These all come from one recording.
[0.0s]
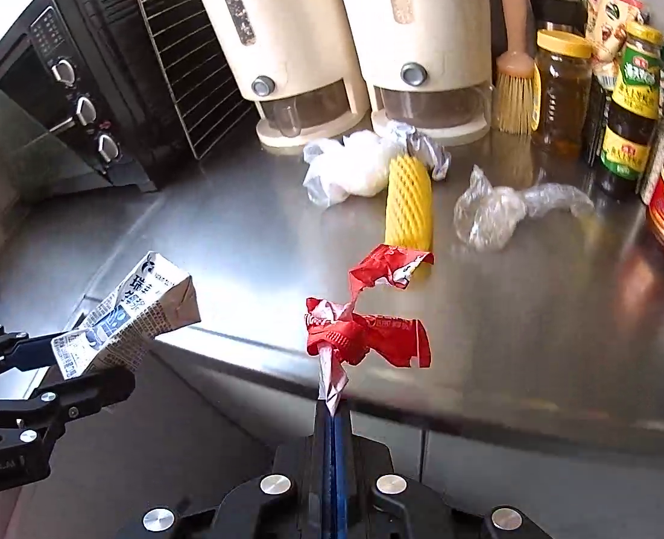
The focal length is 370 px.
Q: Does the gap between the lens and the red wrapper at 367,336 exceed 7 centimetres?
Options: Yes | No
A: Yes
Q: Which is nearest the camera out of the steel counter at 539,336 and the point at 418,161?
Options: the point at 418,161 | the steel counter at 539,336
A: the steel counter at 539,336
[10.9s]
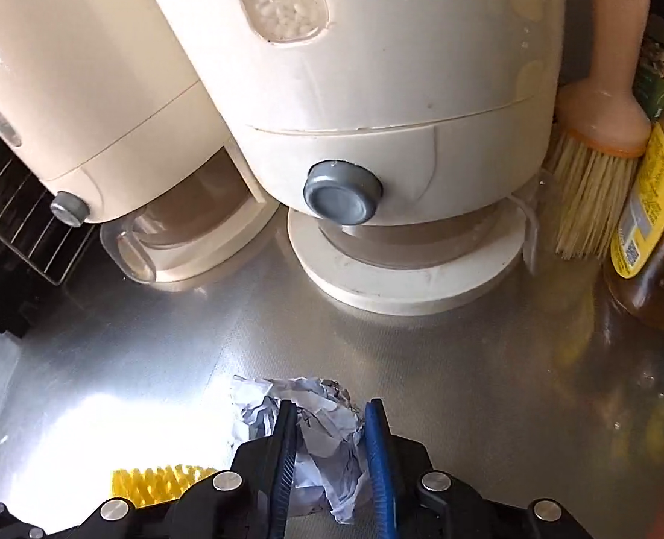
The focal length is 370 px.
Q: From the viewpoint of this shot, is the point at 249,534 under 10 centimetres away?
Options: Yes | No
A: Yes
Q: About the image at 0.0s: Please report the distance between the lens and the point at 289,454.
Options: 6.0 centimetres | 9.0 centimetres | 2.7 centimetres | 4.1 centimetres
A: 9.0 centimetres
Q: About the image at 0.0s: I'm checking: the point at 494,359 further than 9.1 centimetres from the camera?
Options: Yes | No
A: Yes
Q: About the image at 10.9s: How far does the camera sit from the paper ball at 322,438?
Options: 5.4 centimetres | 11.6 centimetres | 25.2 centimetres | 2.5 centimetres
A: 11.6 centimetres
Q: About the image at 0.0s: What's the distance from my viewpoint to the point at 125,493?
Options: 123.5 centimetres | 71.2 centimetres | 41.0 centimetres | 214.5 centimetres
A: 41.0 centimetres
